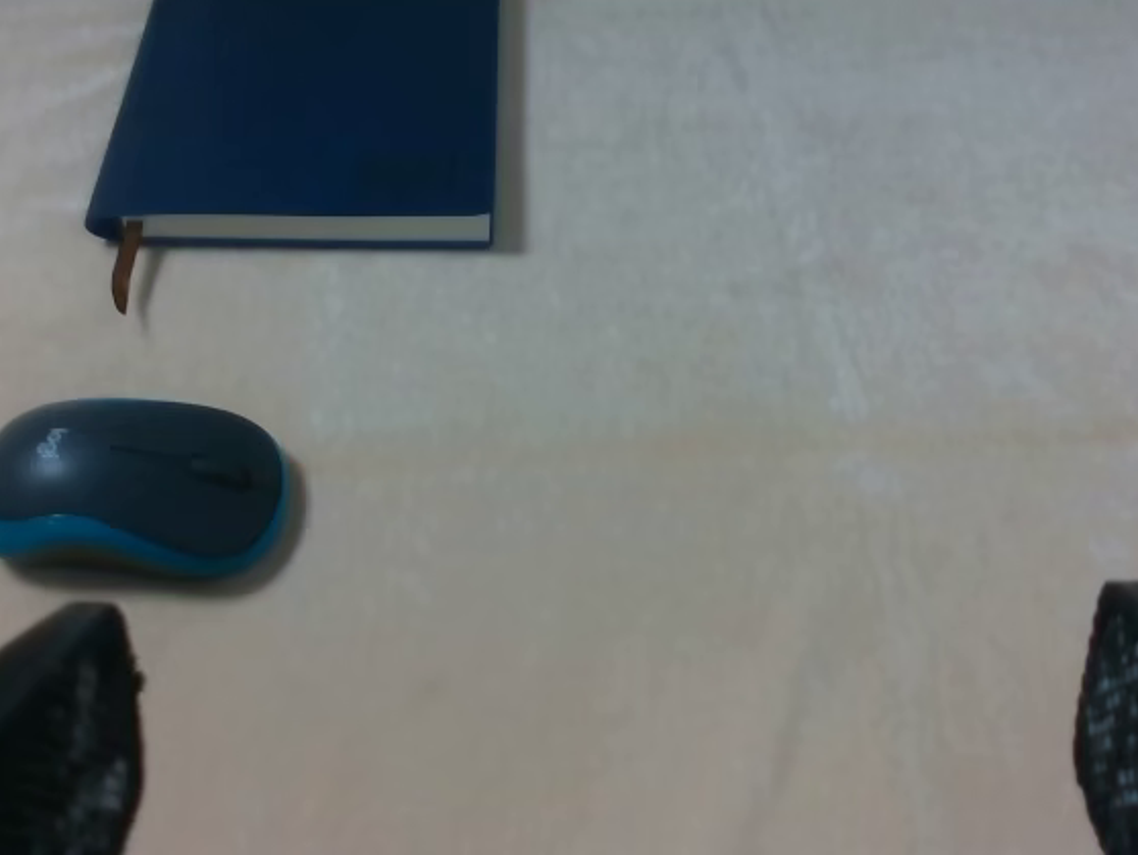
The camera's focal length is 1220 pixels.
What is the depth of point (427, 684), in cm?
38.1
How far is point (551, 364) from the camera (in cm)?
45.9
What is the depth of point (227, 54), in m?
0.535
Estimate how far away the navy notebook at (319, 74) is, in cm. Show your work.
True size ≈ 15.5 cm
Edge pixels: (131, 71), (496, 77)
Apparent size = √((496 - 131)² + (77 - 71)²) = 365 px
Depth = focal length × true size / apparent size = 1220 × 15.5 / 365 = 51.8 cm
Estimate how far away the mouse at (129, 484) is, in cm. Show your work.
True size ≈ 5.3 cm
Edge pixels: (123, 567), (136, 401)
Apparent size = √((136 - 123)² + (567 - 401)²) = 167 px
Depth = focal length × true size / apparent size = 1220 × 5.3 / 167 = 38.7 cm
